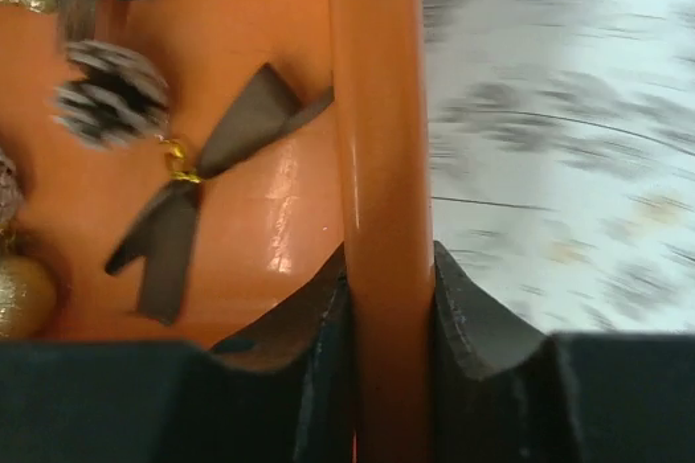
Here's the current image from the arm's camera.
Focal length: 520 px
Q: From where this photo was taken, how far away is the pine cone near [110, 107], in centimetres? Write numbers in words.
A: Nineteen centimetres.
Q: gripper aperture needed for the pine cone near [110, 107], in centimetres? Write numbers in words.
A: Four centimetres.
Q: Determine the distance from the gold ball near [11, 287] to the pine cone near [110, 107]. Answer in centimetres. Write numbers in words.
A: Nine centimetres.
